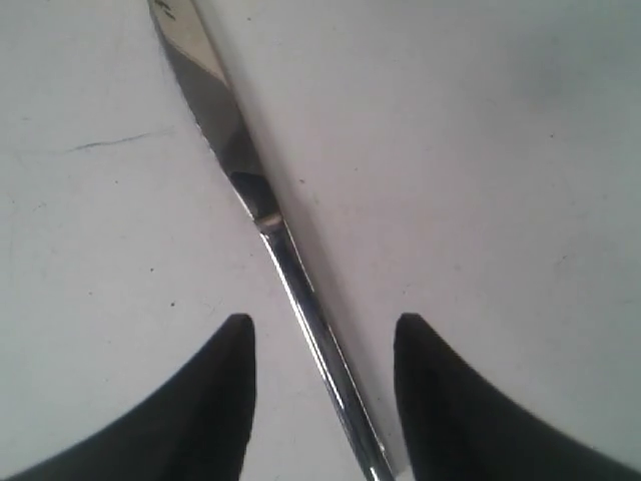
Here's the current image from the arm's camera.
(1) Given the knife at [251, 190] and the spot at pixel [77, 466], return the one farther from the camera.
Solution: The knife at [251, 190].
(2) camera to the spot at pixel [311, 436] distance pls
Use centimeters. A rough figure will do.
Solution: 18 cm.
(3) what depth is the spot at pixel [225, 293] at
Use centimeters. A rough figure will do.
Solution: 18 cm.
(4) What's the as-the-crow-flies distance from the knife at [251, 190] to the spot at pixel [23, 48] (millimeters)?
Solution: 92 mm.
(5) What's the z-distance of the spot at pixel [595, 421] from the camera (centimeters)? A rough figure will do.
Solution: 19 cm.
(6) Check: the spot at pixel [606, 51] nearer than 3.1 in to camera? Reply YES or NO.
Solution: NO.
